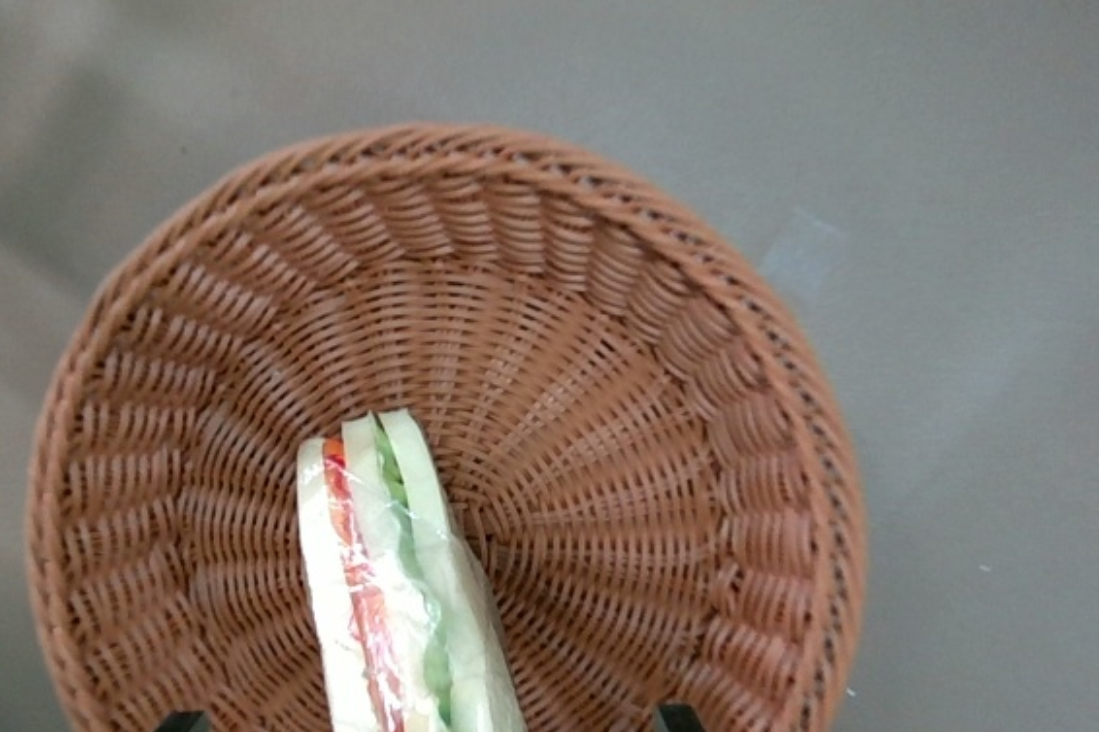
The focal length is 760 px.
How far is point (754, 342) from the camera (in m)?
0.240
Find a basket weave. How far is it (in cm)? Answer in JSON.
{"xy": [622, 402], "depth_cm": 29.0}
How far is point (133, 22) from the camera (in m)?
0.309
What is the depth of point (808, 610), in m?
0.252
